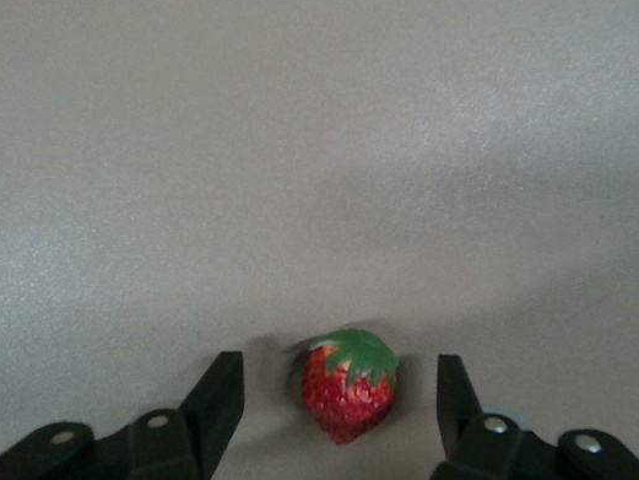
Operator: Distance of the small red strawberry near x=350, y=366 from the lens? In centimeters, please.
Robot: 14.5 cm
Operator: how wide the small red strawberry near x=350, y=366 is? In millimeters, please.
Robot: 31 mm
